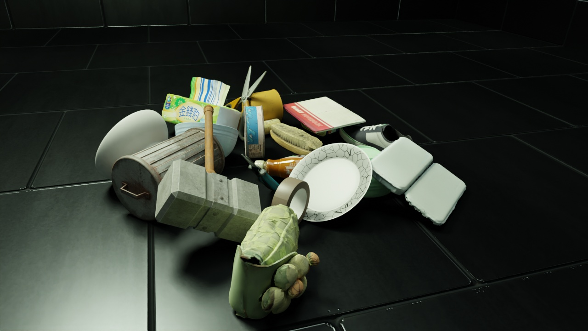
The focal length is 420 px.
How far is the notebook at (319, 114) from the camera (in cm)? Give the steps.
Opposite edges: (284, 105), (365, 122)
True span across the line of sight ≈ 23.0 cm
Apparent span = √((365 − 284)² + (122 − 105)²) = 83 px
Distance from the camera = focal length × true span / apparent span = 420 × 23.0 / 83 = 116.4 cm
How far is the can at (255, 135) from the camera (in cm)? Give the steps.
Opposite edges: (253, 106), (254, 158)
True span across the line of sight ≈ 12.8 cm
Apparent span = √((254 − 253)² + (158 − 106)²) = 52 px
Distance from the camera = focal length × true span / apparent span = 420 × 12.8 / 52 = 103.4 cm
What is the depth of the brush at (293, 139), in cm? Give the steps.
Opposite edges: (271, 125), (318, 147)
True span across the line of sight ≈ 13.6 cm
Apparent span = √((318 − 271)² + (147 − 125)²) = 52 px
Distance from the camera = focal length × true span / apparent span = 420 × 13.6 / 52 = 109.8 cm
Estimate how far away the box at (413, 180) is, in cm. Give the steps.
Opposite edges: (381, 150), (455, 206)
True span across the line of sight ≈ 19.4 cm
Apparent span = √((455 − 381)² + (206 − 150)²) = 93 px
Distance from the camera = focal length × true span / apparent span = 420 × 19.4 / 93 = 87.6 cm
